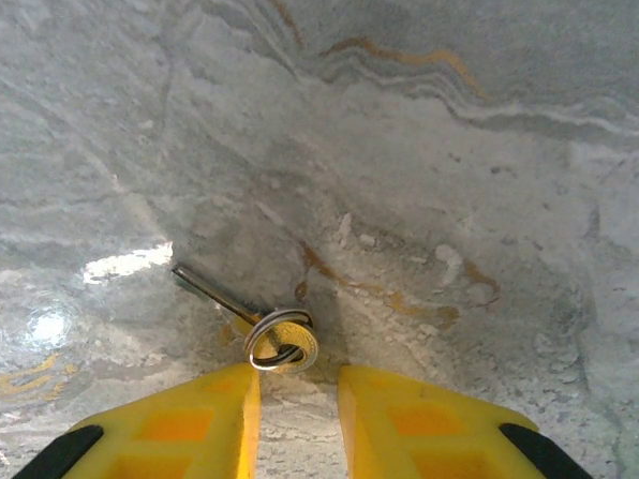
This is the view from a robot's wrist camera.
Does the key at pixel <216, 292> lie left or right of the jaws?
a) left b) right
a
